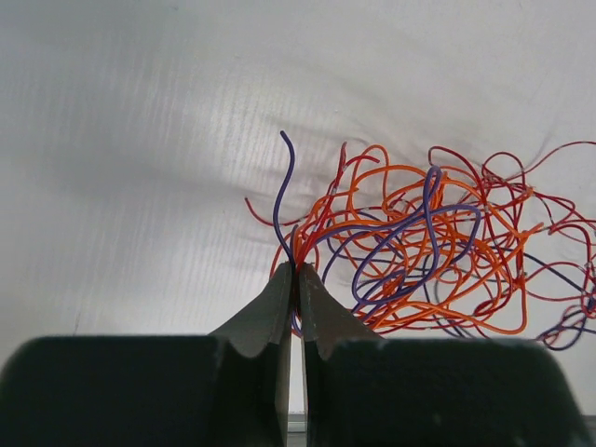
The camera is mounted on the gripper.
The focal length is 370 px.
Operator: From this vantage point, how far off is point (539, 211)?
Robot: Maybe 28 cm.
Operator: please estimate depth for point (172, 320)
Robot: It's roughly 23 cm from the lens.
Operator: Find which of point (225, 107) and point (416, 142) lies farther from the camera.
Robot: The more distant is point (416, 142).
Operator: Along the viewing direction, how far away is point (135, 306)?
Robot: Maybe 22 cm.
Operator: If you measured straight from point (416, 142) to point (225, 107) with a ruler, what would you get?
Robot: I get 12 cm.
